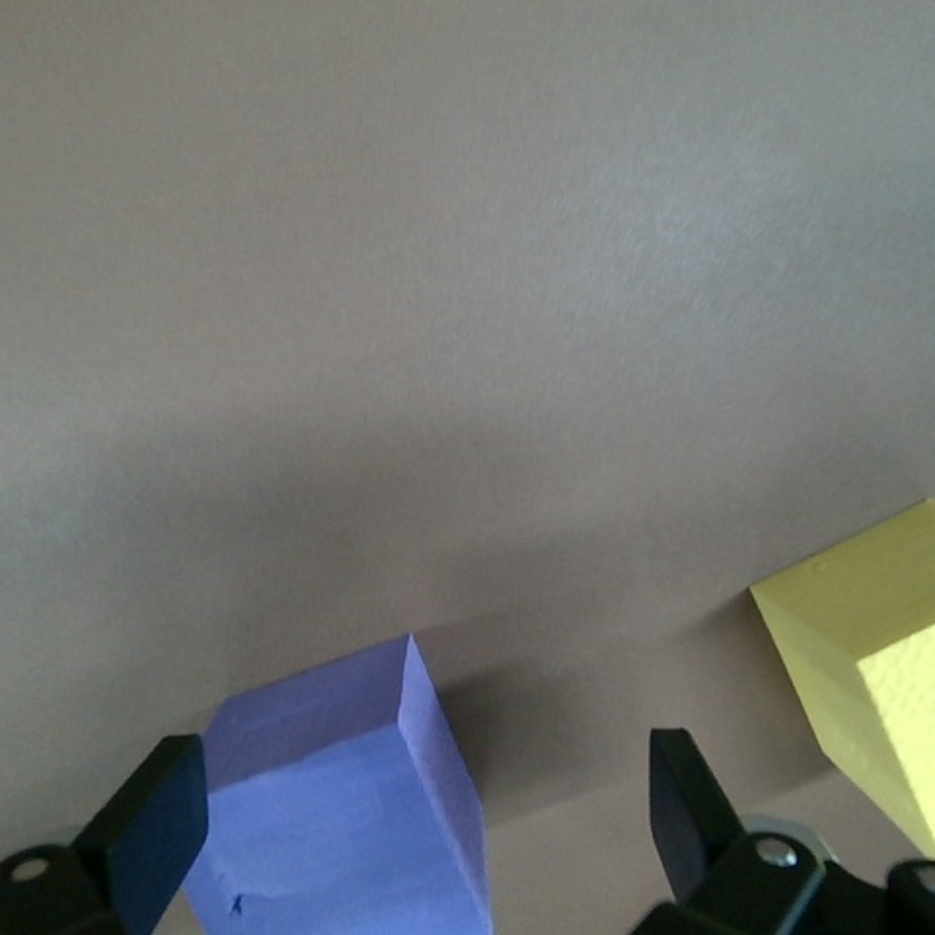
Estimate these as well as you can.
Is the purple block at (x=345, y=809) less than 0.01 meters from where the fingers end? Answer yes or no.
no

